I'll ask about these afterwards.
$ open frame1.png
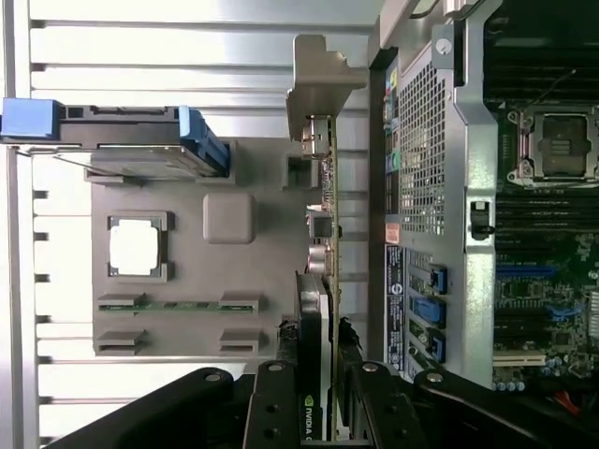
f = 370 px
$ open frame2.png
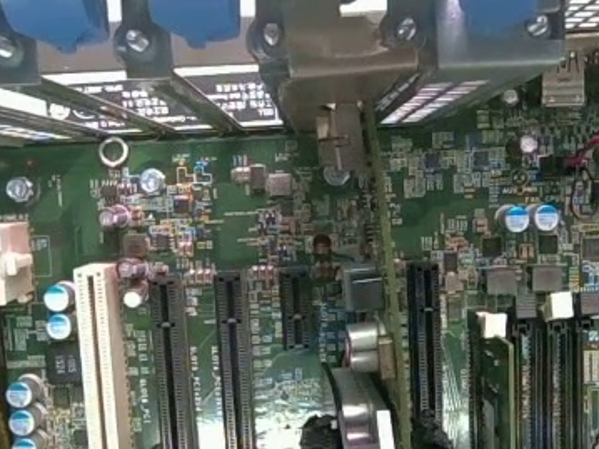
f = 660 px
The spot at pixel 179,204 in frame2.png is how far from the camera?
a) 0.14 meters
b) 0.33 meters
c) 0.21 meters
c
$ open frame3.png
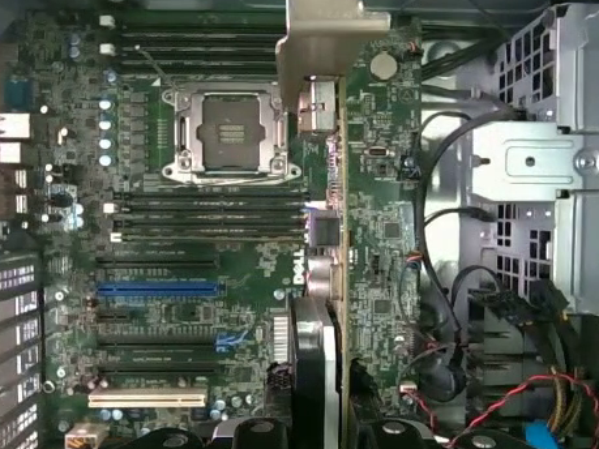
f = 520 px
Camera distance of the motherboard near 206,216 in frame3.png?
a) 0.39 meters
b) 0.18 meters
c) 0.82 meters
a
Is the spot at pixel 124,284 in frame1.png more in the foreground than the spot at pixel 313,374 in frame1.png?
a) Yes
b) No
b
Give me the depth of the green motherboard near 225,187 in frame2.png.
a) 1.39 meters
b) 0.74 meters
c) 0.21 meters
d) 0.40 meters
c
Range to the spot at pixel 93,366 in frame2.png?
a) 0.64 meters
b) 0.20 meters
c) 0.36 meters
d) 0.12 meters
b
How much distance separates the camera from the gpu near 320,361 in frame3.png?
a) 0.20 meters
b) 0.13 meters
b
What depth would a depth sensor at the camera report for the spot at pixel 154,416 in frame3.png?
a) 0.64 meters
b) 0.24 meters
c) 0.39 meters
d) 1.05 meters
c
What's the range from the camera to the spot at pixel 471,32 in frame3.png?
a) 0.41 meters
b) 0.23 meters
a
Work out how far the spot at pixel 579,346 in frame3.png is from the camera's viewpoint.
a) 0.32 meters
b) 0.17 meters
a
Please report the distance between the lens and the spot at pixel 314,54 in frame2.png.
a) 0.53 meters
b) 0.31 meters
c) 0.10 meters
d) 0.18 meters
c
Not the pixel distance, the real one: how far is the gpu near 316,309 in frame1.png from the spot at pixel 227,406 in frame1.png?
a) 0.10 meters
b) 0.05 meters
b
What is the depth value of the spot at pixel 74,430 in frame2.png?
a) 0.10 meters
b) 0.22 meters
b
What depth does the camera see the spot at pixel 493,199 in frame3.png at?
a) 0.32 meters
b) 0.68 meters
a
